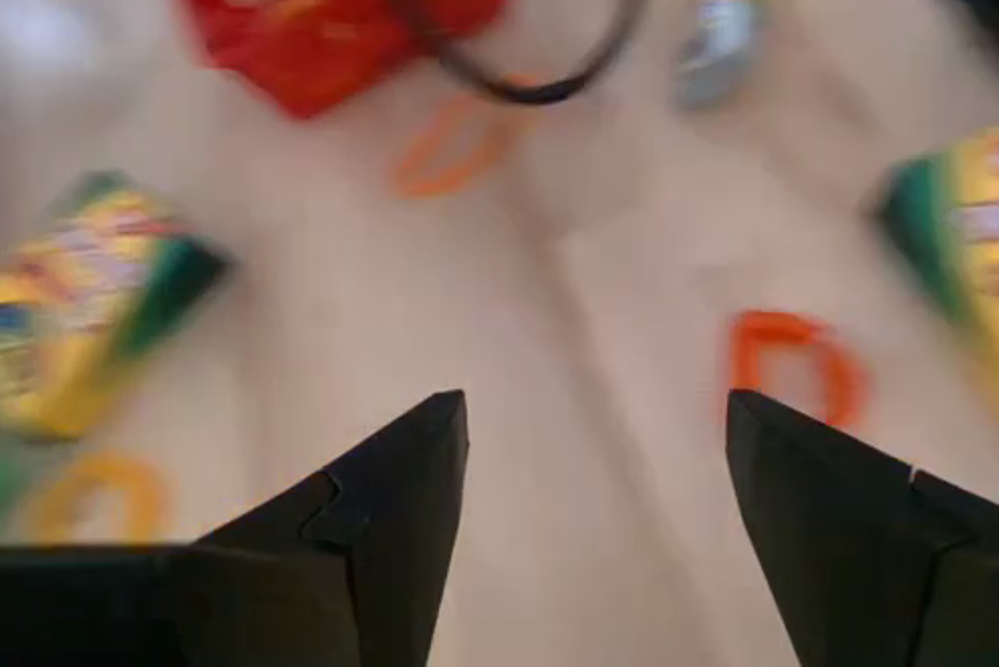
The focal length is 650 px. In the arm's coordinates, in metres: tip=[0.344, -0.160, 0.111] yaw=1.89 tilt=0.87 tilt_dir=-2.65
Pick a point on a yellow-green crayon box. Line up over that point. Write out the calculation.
Yellow-green crayon box: pixel (55, 331)
Spot straight below the gripper: (649, 540)
Offset right in the picture ≈ -0.224 m
Offset up in the picture ≈ 0.080 m
Picture right, in the arm's axes = (cos(yaw), sin(yaw)) = (cos(1.89), sin(1.89)) = (-0.314, 0.949)
Picture up, in the arm's axes = (-sin(yaw), cos(yaw)) = (-0.949, -0.314)
Move = offset right × picture right + offset up × picture up = -0.224 × (-0.314, 0.949) + 0.080 × (-0.949, -0.314) = (-0.006, -0.238) m
Goal = tip + move = (0.344, -0.160) + (-0.006, -0.238) = (0.338, -0.398) m
Length of the move = √((-0.006)² + (-0.238)²) = 0.238 m
Lined up already (within 0.02 m)? 0.238 ≥ 0.02, so no
